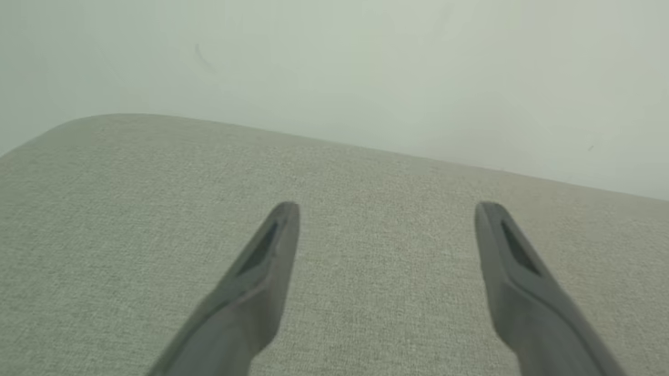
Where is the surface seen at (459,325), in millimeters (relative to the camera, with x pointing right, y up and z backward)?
(72, -80, -254)

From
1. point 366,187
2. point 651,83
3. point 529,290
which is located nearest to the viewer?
point 529,290

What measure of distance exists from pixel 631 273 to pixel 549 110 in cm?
32.7

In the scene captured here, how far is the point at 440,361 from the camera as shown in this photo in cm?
23.5

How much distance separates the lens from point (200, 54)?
60.1 cm

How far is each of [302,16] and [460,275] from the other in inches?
16.06

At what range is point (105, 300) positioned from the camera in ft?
0.832

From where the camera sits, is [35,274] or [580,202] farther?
[580,202]

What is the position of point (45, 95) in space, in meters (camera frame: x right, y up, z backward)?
(-0.409, 0.133, -0.656)

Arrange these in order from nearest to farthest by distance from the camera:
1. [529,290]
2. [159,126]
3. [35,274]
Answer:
[529,290], [35,274], [159,126]

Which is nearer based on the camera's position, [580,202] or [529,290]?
[529,290]

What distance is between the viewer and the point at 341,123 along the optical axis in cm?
62.5

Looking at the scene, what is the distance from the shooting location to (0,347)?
0.743 feet

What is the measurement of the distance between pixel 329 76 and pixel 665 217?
0.427 m

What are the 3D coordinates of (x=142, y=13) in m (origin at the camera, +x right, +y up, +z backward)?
(-0.249, 0.227, -0.585)

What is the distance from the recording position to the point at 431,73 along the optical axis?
0.577 meters

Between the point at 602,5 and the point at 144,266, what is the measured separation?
57.5cm

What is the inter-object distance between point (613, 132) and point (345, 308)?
0.531 metres

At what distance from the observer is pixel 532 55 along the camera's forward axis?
55.0 cm

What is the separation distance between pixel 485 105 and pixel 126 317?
501 mm

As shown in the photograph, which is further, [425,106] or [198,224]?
[425,106]

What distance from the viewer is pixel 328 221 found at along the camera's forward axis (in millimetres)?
327

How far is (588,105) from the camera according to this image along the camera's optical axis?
1.881ft
